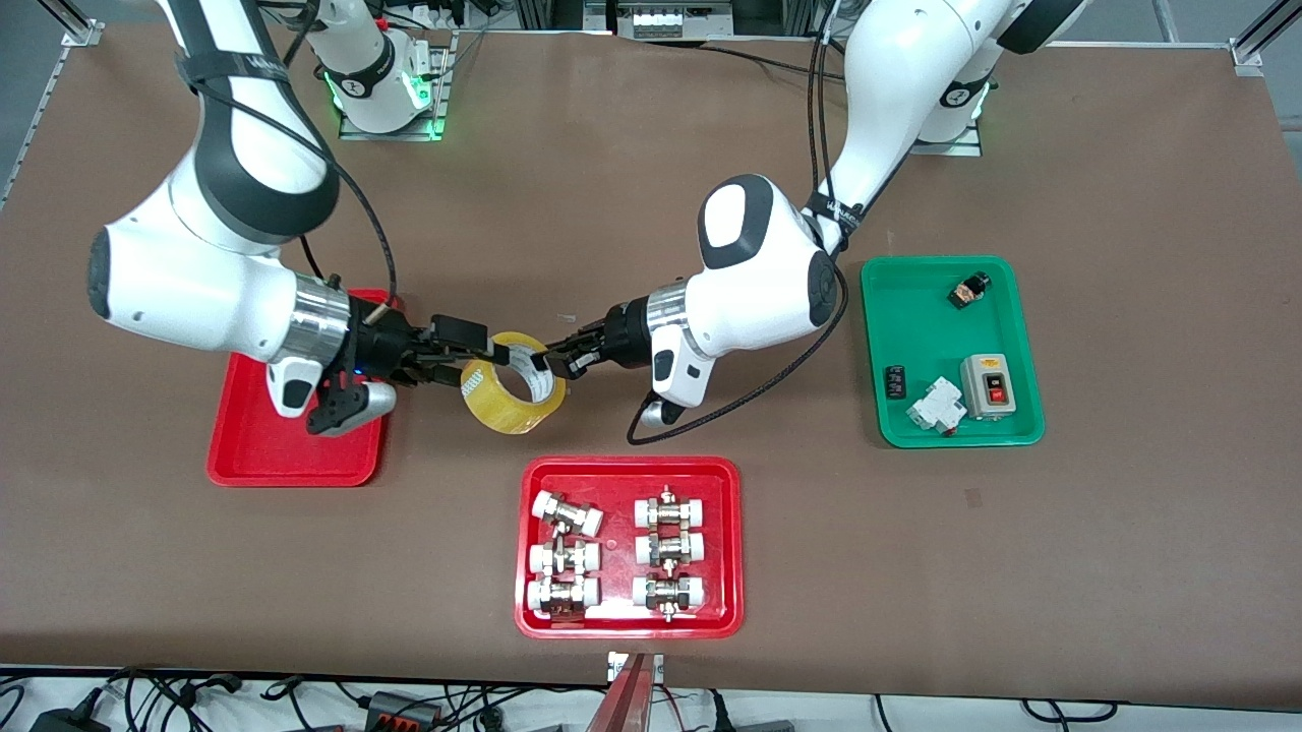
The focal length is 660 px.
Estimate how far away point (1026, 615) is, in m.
0.991
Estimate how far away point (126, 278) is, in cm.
49.3
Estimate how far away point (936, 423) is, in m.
1.059
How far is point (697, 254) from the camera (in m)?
1.188
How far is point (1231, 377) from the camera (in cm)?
111.2
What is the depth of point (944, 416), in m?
1.048
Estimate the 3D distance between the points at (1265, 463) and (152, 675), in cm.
174.1
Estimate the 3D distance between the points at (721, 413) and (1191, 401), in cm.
77.7
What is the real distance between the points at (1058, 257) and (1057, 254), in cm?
0.6
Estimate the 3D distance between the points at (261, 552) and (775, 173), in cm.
107.2
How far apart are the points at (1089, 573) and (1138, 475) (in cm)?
18.7
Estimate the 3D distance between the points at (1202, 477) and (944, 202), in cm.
60.8
